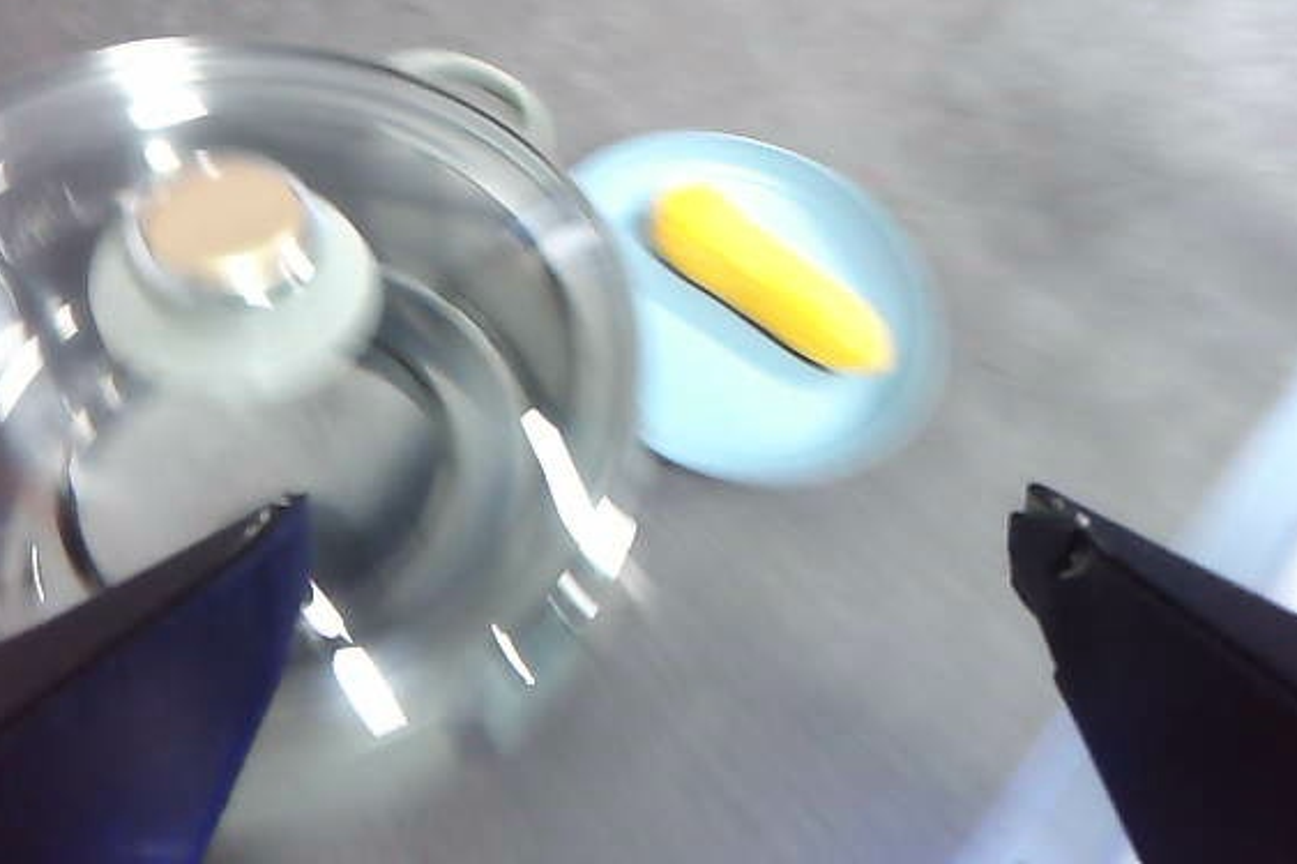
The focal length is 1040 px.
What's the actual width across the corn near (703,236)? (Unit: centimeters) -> 3.9 centimeters
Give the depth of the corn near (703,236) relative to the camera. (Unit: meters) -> 0.501 meters
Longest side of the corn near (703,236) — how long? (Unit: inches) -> 5.5 inches
